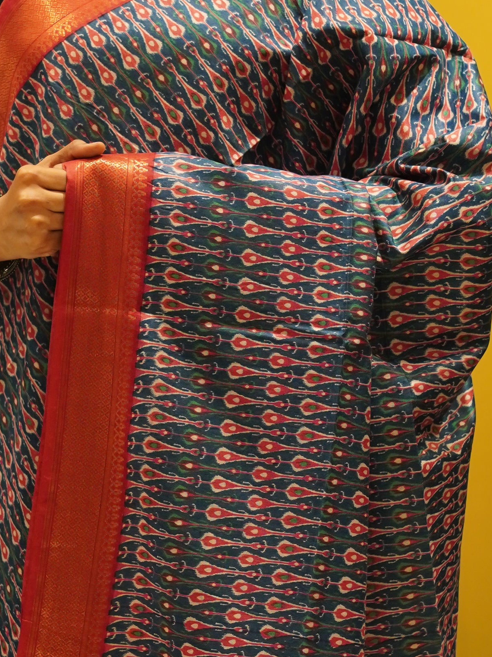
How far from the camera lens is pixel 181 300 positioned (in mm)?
1330

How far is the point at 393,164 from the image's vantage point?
1.36 meters

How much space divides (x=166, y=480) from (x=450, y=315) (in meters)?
0.28

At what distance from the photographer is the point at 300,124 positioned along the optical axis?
1.41 metres

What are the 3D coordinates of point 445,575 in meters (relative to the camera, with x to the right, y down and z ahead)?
(0.18, 0.22, 1.41)

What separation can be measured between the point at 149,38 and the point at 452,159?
0.92 ft

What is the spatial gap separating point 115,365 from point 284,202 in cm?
20

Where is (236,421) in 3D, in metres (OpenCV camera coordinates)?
(-0.01, 0.08, 1.33)

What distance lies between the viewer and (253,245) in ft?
4.35

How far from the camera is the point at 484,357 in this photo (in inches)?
114

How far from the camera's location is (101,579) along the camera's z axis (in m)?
1.33

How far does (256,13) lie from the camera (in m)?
1.38

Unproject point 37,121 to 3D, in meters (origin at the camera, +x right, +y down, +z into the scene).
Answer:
(-0.18, -0.18, 1.39)

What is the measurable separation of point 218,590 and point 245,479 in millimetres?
94

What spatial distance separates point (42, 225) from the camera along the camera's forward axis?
1332mm

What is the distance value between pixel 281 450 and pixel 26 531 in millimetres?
238

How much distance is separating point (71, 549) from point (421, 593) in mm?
303

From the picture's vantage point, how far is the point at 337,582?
1325mm
